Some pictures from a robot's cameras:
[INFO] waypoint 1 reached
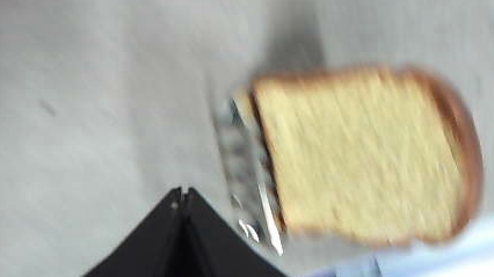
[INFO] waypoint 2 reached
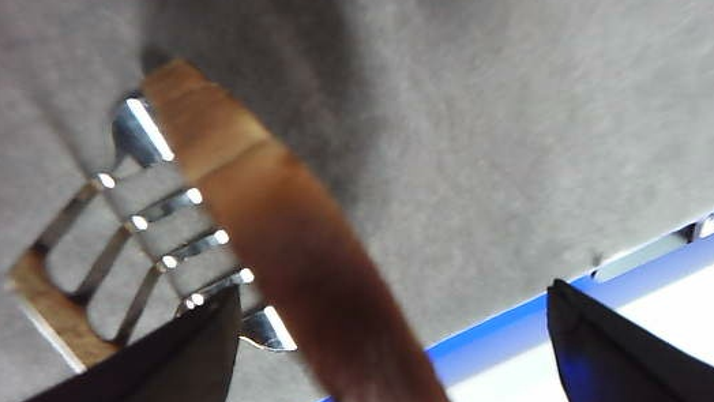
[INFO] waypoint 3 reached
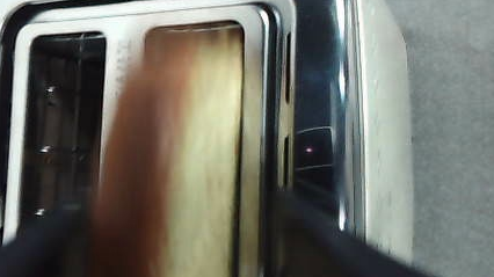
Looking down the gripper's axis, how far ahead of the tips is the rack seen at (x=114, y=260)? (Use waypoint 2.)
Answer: approx. 8.5 cm
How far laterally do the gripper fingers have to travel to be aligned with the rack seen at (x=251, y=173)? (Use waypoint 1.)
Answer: right: 4.7 cm
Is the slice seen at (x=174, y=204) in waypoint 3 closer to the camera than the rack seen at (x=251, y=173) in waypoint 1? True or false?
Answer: true
